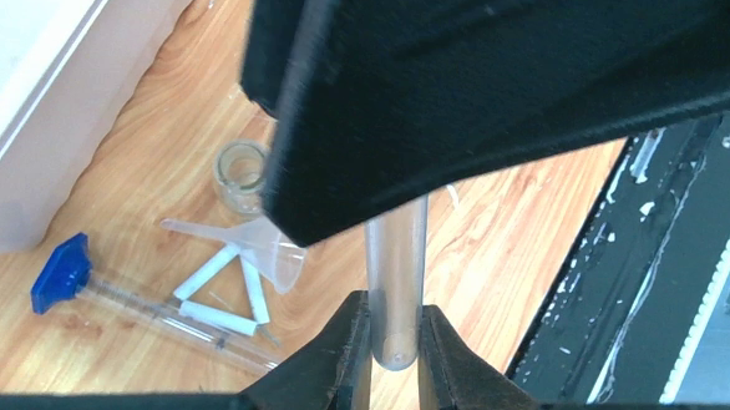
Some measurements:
(1) Let me know the length of the blue cap located at (60, 282). I need it in metres.
Solution: About 0.056m
(2) Let me know the depth of the funnel located at (269, 251). I need it in metres.
Solution: About 0.383m
(3) What's the minimum gripper opening that fits around the blue cap located at (60, 282) (metres)?
Solution: About 0.029m
(4) I want to know how far the blue cap located at (60, 282) is from the camera. I need it in metres.
Solution: About 0.338m
